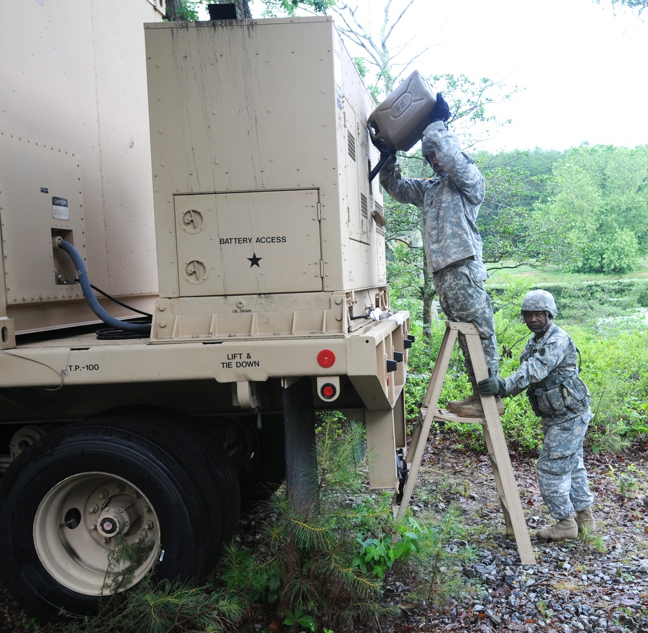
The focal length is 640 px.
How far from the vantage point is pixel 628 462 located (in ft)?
19.1

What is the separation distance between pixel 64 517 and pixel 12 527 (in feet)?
0.79

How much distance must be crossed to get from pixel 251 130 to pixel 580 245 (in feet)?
28.7

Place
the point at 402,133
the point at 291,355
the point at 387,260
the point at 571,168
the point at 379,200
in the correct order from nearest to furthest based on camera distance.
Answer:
the point at 291,355, the point at 402,133, the point at 379,200, the point at 387,260, the point at 571,168

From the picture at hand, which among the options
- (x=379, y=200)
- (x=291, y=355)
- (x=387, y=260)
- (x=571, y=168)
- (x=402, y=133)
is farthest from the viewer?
(x=571, y=168)

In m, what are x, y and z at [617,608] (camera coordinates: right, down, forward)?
(1.51, 1.50, 3.29)

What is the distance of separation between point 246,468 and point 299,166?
7.19ft

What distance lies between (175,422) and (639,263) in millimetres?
23897

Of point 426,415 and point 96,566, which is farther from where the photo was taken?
point 426,415

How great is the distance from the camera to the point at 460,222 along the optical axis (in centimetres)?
400

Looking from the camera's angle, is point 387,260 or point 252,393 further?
point 387,260

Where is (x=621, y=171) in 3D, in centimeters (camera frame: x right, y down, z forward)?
(1173, -573, 2522)

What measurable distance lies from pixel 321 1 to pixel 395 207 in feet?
9.85

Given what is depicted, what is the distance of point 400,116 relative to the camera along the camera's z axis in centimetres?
409

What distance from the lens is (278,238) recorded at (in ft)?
10.5

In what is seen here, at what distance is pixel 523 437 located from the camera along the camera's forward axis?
603 cm

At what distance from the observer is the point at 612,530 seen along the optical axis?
4.38 m

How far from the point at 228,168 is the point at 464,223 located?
5.21 ft

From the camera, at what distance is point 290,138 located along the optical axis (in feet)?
10.4

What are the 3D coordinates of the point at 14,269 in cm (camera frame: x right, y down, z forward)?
(-158, -24, 326)

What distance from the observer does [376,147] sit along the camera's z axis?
4.55 m

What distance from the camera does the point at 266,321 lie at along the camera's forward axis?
3135 millimetres

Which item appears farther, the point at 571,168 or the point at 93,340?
the point at 571,168
